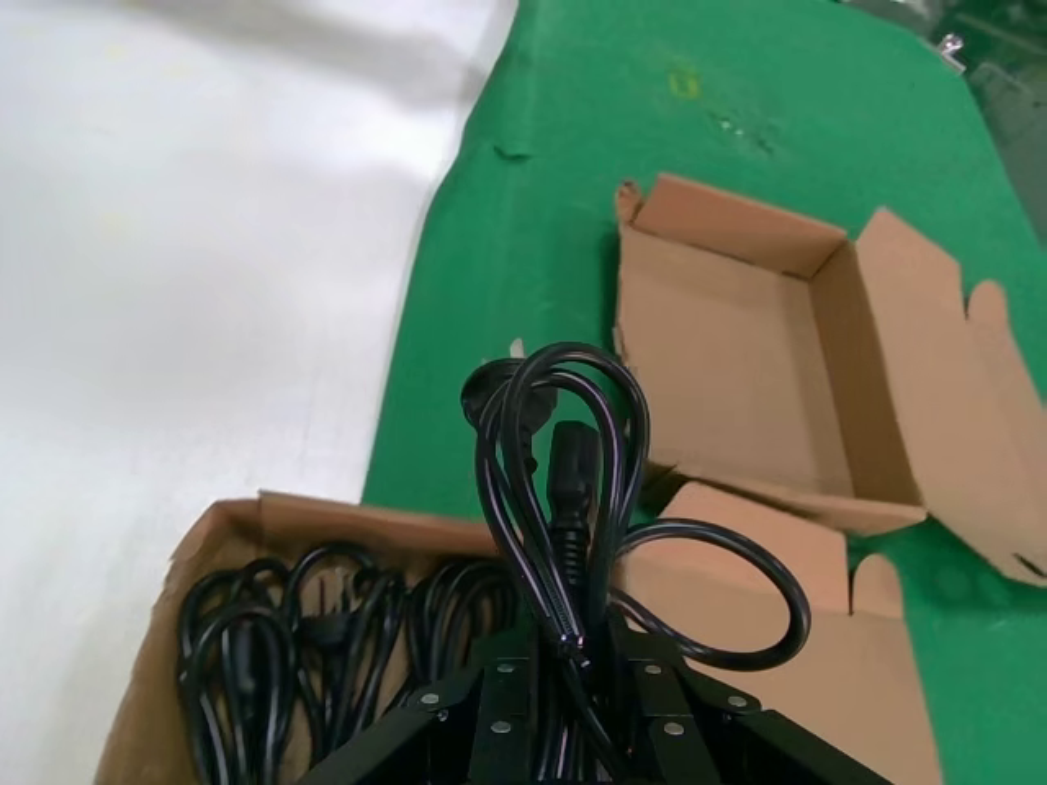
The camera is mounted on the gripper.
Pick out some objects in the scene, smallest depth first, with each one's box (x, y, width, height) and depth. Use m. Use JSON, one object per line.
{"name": "open cardboard box", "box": [97, 484, 844, 301], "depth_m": 0.378}
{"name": "open cardboard box", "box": [615, 175, 432, 410], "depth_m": 0.511}

